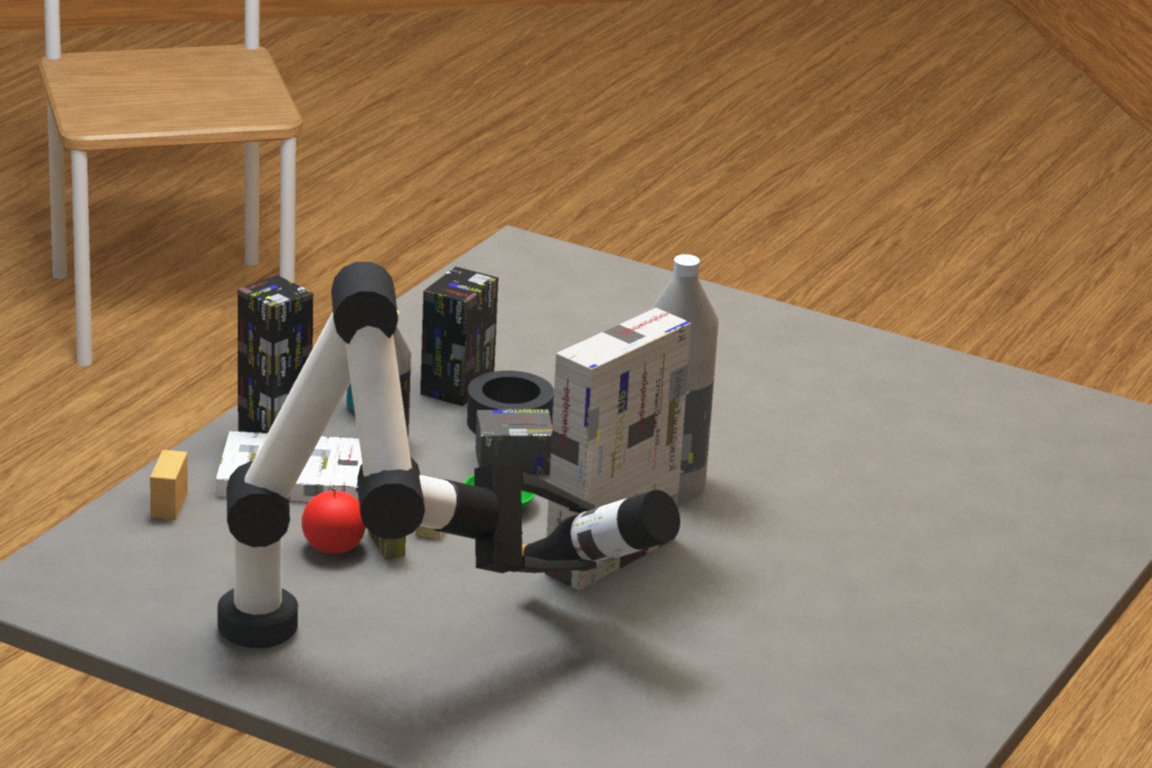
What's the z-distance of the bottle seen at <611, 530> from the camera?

around 3.38 meters

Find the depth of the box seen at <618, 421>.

around 3.51 meters

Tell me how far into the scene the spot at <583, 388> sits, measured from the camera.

around 3.45 meters

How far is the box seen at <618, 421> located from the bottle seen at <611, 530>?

around 0.17 meters

